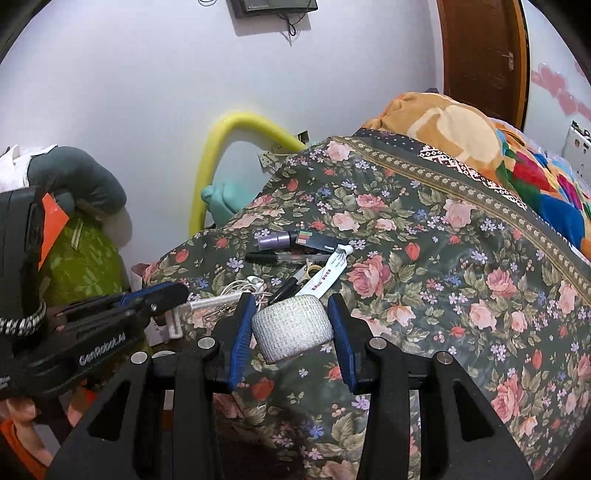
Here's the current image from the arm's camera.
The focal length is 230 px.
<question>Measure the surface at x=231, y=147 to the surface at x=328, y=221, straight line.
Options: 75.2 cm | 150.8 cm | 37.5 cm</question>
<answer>75.2 cm</answer>
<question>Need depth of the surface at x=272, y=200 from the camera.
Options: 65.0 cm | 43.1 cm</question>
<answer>43.1 cm</answer>
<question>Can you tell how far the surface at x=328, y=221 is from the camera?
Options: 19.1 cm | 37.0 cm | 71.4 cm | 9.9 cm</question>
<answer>37.0 cm</answer>
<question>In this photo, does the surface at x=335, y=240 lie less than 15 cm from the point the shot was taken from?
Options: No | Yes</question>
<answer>No</answer>
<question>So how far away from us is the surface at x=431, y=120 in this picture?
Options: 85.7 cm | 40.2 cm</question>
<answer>40.2 cm</answer>
